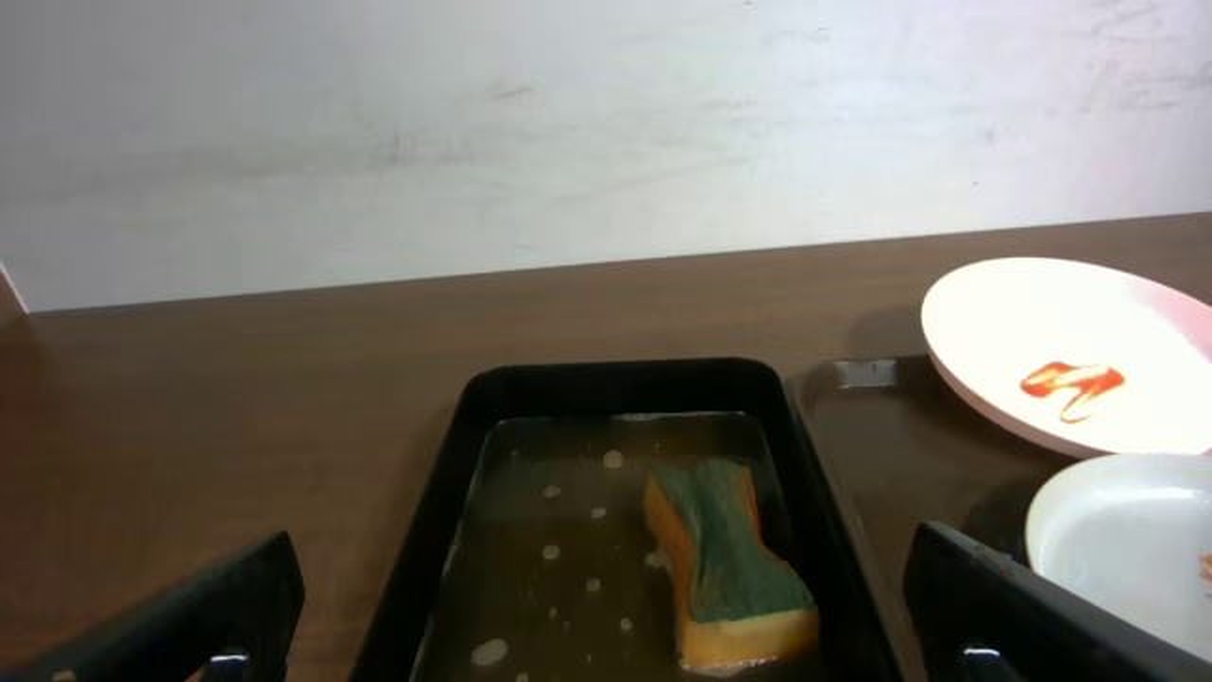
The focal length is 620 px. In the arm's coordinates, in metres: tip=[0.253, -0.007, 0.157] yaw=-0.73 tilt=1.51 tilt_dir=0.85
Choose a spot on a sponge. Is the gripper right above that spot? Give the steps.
Sponge: pixel (743, 597)
Where the gripper would land: below the picture
Gap right in the picture ≈ 0.046 m
Gap up in the picture ≈ 0.097 m
Picture right, in the arm's axes = (cos(yaw), sin(yaw)) = (cos(-0.73), sin(-0.73)) = (0.745, -0.667)
Picture up, in the arm's axes = (-sin(yaw), cos(yaw)) = (0.667, 0.745)
Move = gap right × picture right + gap up × picture up = 0.046 × (0.745, -0.667) + 0.097 × (0.667, 0.745) = (0.099, 0.042) m
Target = tip + move = (0.253, -0.007) + (0.099, 0.042) = (0.352, 0.035) m
Distance to move = √(0.099² + 0.042²) = 0.108 m
Lined up (within 0.02 m)? 0.108 ≥ 0.02, so no
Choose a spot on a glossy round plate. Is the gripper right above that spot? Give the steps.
Glossy round plate: pixel (1070, 343)
Where the gripper would land: below the picture
Gap right in the picture ≈ 0.300 m
Gap up in the picture ≈ 0.289 m
Picture right, in the arm's axes = (cos(yaw), sin(yaw)) = (cos(-0.73), sin(-0.73)) = (0.745, -0.667)
Picture up, in the arm's axes = (-sin(yaw), cos(yaw)) = (0.667, 0.745)
Move = gap right × picture right + gap up × picture up = 0.300 × (0.745, -0.667) + 0.289 × (0.667, 0.745) = (0.416, 0.015) m
Target = tip + move = (0.253, -0.007) + (0.416, 0.015) = (0.669, 0.008) m
Distance to move = √(0.416² + 0.015²) = 0.416 m
Lined up (within 0.02 m)? 0.416 ≥ 0.02, so no
